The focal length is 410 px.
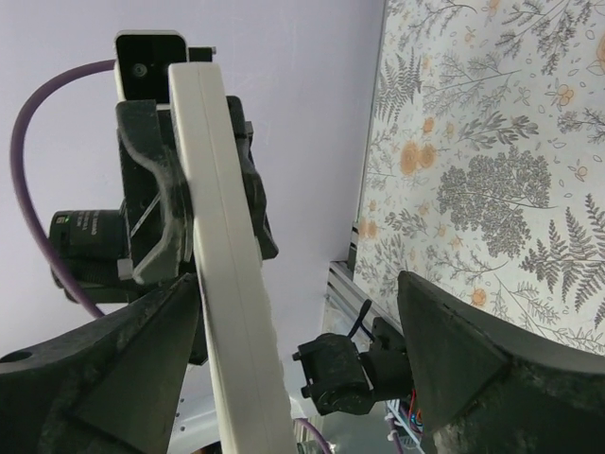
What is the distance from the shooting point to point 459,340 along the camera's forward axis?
0.091 metres

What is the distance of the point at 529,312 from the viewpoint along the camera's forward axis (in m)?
0.364

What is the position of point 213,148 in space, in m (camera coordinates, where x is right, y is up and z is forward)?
(-0.032, 0.028, 0.146)

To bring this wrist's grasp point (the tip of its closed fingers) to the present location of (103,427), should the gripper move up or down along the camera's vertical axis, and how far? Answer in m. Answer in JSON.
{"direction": "down", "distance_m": 0.019}

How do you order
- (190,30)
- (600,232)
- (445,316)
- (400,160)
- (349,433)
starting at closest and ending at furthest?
(445,316) < (600,232) < (400,160) < (190,30) < (349,433)

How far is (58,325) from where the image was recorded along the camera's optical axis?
698 mm

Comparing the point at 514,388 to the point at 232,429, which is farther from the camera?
the point at 232,429

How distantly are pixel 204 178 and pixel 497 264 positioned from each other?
13.68 inches

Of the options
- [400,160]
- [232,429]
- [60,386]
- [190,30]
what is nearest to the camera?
[60,386]

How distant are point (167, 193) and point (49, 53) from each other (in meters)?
0.601

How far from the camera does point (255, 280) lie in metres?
0.135

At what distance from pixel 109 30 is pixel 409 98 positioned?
1.474 feet

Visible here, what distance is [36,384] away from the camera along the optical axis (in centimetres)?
5.9

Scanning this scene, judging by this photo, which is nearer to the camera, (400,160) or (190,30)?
(400,160)

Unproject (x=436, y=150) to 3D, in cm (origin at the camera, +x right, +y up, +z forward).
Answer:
(16.2, 9.2, 49.8)

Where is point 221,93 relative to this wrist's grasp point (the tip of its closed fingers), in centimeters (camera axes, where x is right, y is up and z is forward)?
(-2.9, 7.0, 0.5)

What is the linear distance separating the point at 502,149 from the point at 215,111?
0.337m

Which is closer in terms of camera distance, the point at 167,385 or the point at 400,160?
the point at 167,385

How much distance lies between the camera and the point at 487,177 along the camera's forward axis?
16.36 inches

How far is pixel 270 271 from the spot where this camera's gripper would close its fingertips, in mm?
644

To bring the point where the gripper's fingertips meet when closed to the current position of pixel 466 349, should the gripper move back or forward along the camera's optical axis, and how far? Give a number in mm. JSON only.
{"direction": "back", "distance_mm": 61}

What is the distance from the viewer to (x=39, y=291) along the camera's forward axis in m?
0.672

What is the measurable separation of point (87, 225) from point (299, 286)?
567 millimetres

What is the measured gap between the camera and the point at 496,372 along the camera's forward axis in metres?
0.075

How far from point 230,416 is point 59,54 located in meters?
0.652

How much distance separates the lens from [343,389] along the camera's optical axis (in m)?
0.463

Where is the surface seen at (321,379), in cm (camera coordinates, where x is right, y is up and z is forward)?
(2.2, -17.6, 46.7)
